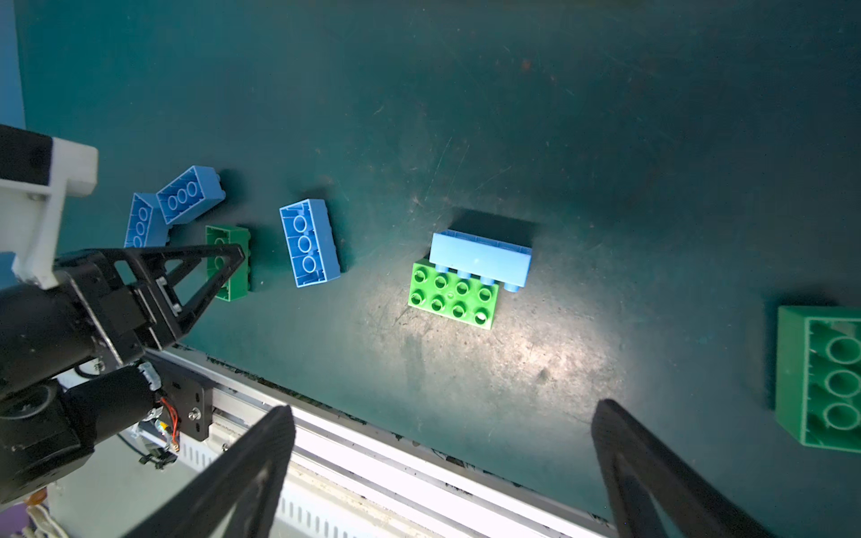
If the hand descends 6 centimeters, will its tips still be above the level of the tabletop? Yes
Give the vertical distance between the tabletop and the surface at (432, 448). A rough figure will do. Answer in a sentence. Its height is 0 centimeters.
